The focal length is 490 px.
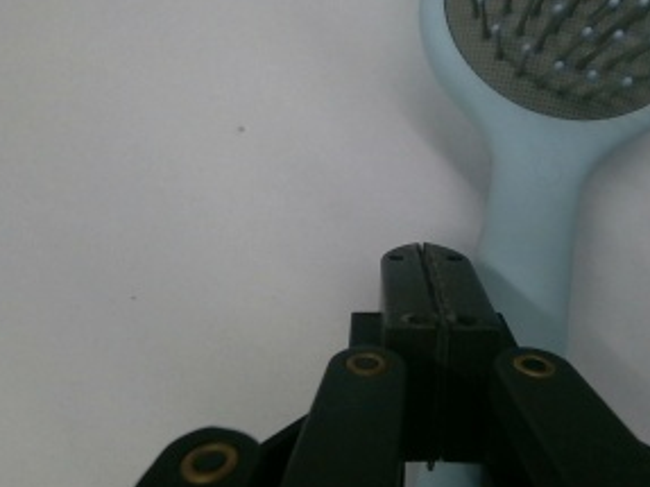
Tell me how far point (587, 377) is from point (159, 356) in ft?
0.356

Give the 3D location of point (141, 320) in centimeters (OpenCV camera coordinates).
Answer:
(-4.9, 2.1, 13.8)

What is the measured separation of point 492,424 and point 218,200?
96 mm

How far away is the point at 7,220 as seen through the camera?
0.501 feet

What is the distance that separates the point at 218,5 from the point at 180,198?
6.1cm

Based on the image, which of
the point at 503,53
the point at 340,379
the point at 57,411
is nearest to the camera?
the point at 340,379

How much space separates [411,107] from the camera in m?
0.133

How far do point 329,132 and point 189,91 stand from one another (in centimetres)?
4.5

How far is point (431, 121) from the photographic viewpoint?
0.431 feet

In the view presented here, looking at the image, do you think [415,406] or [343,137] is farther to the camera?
[343,137]

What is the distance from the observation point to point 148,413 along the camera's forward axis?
133 millimetres

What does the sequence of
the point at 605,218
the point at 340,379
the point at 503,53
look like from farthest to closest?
the point at 605,218
the point at 503,53
the point at 340,379

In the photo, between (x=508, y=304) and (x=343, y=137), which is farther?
(x=343, y=137)

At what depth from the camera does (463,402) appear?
73mm

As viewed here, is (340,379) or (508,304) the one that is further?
(508,304)

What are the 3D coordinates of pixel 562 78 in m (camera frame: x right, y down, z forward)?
(0.043, -0.030, 0.085)

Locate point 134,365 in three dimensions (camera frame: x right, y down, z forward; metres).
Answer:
(-0.050, 0.033, 0.136)

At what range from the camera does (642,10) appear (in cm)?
7.9

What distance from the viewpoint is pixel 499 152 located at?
0.299ft

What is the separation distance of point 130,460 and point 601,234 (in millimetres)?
133

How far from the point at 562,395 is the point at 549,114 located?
0.052m

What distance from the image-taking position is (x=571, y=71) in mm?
85

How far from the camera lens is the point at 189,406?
13.1 cm
